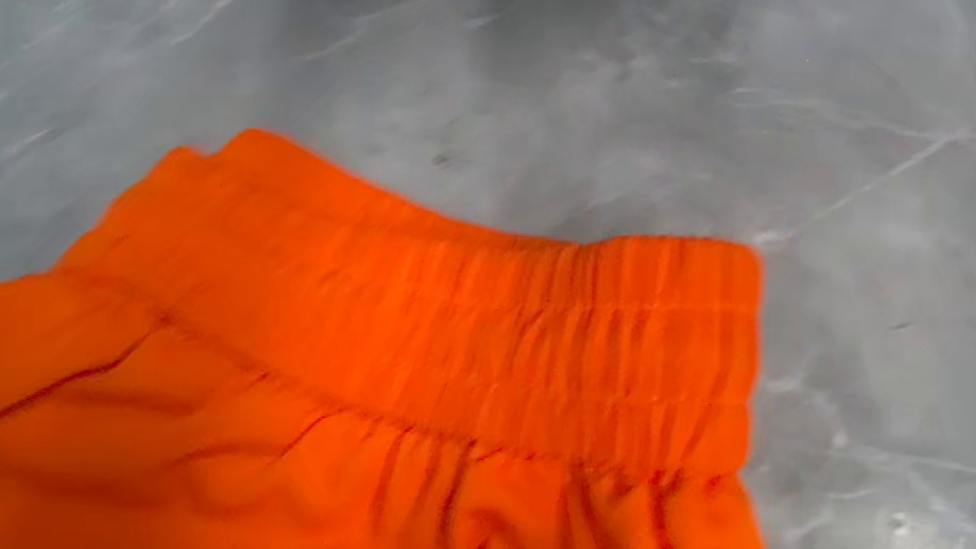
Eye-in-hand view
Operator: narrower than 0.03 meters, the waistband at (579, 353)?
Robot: Nope
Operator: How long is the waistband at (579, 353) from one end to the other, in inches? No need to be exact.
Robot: close to 7 inches
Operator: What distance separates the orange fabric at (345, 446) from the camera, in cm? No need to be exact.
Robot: 17 centimeters from the camera.
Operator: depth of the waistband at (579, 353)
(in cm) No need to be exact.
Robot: The camera is 16 centimeters from the waistband at (579, 353).
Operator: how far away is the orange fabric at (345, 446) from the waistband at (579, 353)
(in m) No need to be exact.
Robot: Around 0.06 meters, point to point.
